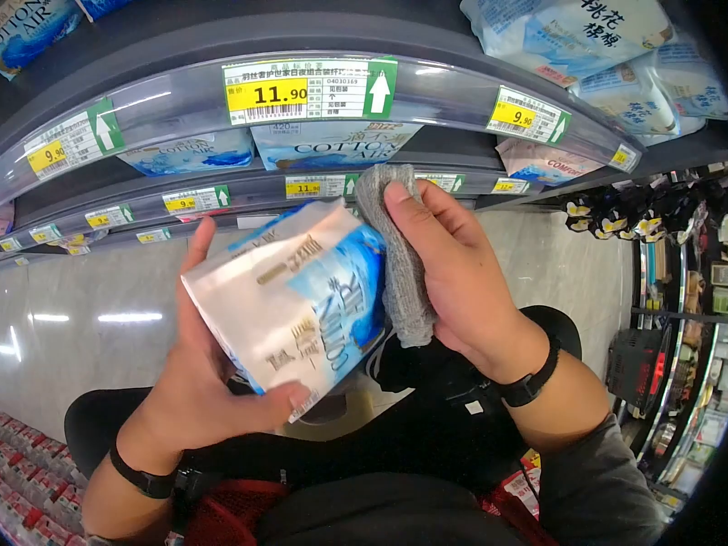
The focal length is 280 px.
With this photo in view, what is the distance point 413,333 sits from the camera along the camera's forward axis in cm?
18.4

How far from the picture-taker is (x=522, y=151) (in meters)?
0.340

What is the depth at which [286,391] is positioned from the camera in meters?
0.164

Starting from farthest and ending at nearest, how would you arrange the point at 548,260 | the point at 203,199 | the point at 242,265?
the point at 548,260 → the point at 203,199 → the point at 242,265

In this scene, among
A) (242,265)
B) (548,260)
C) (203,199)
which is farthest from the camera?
(548,260)

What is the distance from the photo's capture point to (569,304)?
1.012 metres

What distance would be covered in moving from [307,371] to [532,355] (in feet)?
0.557

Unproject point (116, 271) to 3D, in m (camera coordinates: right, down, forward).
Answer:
(-0.723, 0.005, 0.582)

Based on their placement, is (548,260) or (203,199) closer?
(203,199)

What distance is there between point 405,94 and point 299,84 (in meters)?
0.062

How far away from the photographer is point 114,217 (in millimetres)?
273

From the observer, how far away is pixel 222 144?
23.0 cm

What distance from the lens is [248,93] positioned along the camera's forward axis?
11.5 cm

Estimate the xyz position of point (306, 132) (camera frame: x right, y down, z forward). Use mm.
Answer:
(-46, -118, 210)

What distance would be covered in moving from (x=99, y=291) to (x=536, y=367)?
0.993m

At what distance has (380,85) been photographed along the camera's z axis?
13.0cm

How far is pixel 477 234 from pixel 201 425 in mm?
233

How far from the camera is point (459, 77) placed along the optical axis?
135 mm

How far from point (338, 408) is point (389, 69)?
0.733 metres

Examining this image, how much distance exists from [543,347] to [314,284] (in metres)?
0.186

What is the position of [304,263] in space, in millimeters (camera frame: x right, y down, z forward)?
(-35, -5, 163)
